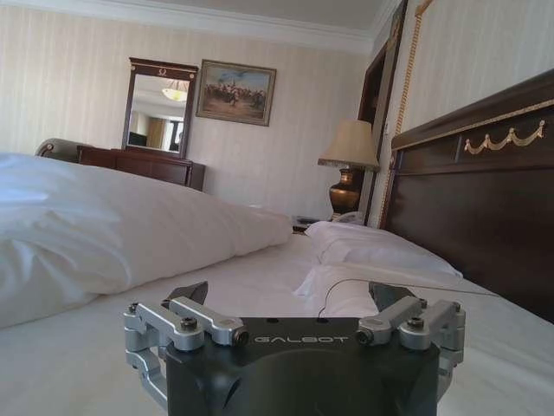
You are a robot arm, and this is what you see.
Question: Determine whether the point at (304, 205) or the point at (267, 297) is closer to the camera.
(A) the point at (267, 297)
(B) the point at (304, 205)
Answer: (A)

Question: what's the gap in depth from the point at (424, 215) to the point at (354, 76)
(A) 2.19 metres
(B) 0.60 metres
(C) 1.15 metres
(D) 0.31 metres
Answer: (A)

Question: Say the depth of the point at (407, 63).
(A) 2.13 metres
(B) 3.90 metres
Answer: (A)

Question: Of the point at (208, 39) and the point at (84, 226), which is a longer way from the camera?
(A) the point at (84, 226)
(B) the point at (208, 39)
Answer: (B)

Question: how far apart the point at (84, 226) and the point at (304, 205)
(A) 1.84 metres
(B) 3.20 metres
Answer: (B)

